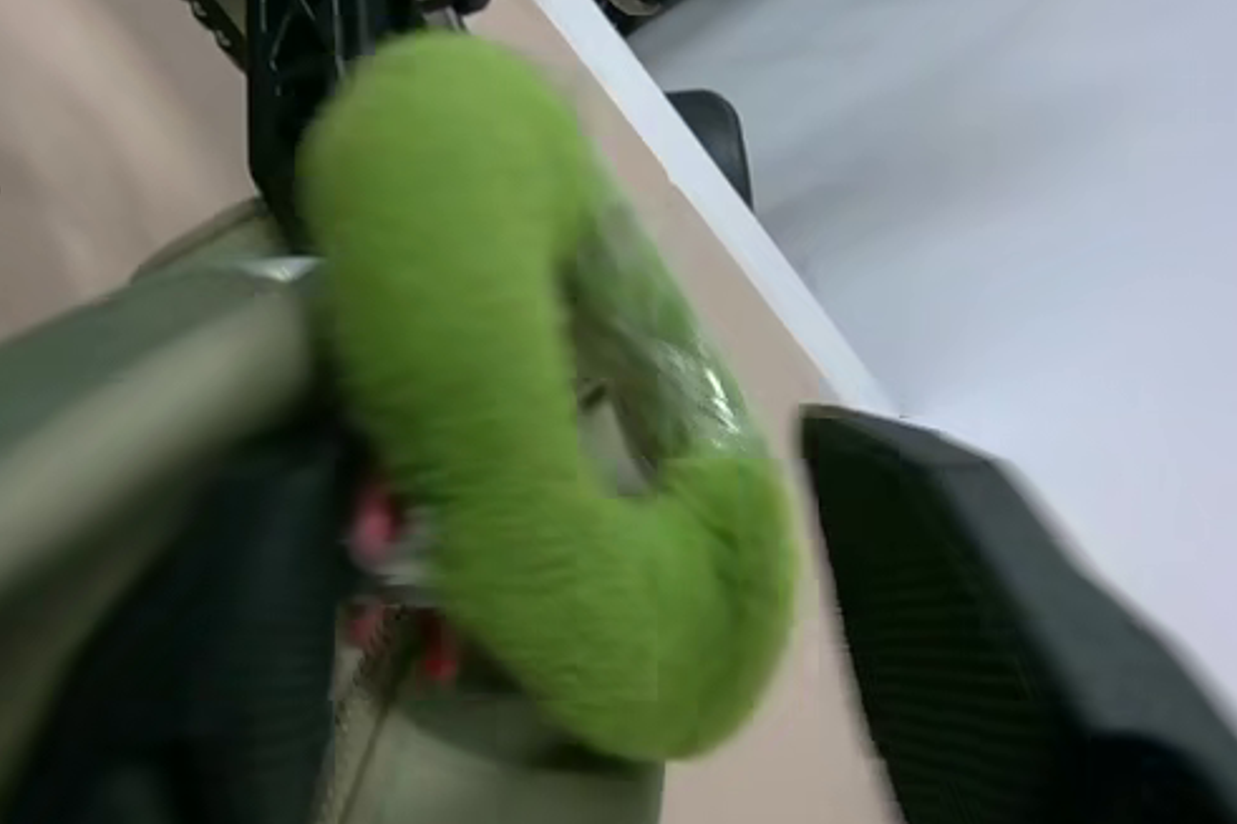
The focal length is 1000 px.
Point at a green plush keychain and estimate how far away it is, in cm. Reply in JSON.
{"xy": [487, 263], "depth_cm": 9.2}
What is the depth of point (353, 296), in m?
0.090
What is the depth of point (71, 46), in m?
0.327
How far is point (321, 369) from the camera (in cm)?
9.0
